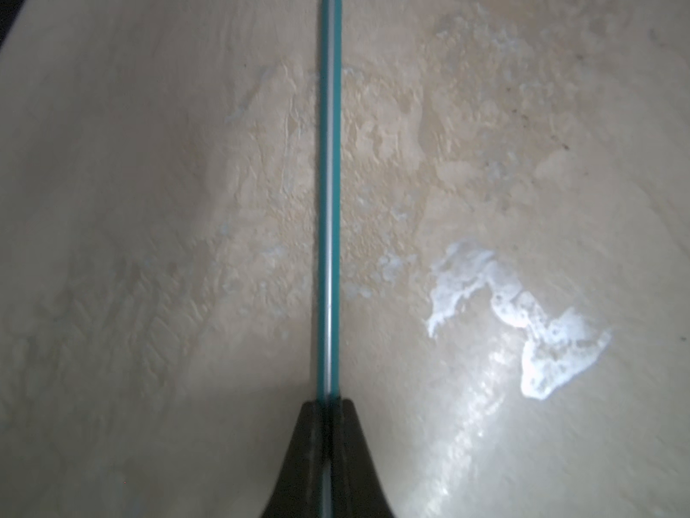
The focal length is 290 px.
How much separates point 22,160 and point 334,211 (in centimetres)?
9.6

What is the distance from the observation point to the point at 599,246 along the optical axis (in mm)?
89

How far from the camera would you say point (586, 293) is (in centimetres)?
8.9

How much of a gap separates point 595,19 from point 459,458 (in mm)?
129

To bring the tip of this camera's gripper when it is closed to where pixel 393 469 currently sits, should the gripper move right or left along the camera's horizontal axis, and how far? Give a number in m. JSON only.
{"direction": "right", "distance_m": 0.018}

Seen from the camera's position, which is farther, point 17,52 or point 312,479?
point 17,52

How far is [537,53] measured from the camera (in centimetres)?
8.9

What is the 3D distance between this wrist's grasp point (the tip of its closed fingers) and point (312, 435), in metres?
0.025

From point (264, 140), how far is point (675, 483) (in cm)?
15.4

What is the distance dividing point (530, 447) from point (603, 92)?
0.101 m

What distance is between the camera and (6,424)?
83mm

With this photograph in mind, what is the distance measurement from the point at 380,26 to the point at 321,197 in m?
0.052

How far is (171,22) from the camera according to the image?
8.5 centimetres

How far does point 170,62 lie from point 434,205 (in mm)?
90

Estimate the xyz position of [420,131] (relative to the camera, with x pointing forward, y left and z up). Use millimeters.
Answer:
(88, -23, 36)

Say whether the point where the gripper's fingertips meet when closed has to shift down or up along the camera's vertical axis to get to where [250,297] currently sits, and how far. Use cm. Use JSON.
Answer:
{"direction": "up", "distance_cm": 3.8}

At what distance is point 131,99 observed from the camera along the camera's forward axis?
0.278 feet

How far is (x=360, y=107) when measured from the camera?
0.088 m

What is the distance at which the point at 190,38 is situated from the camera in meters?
0.085

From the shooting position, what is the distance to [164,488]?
0.084m

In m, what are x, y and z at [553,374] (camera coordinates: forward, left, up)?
(0.089, -0.061, -0.032)

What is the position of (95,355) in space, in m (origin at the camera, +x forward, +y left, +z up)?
(0.084, 0.075, -0.027)

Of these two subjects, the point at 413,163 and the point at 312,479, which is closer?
the point at 312,479

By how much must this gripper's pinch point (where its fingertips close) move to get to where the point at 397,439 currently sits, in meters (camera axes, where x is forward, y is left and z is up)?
(-0.010, -0.019, -0.001)
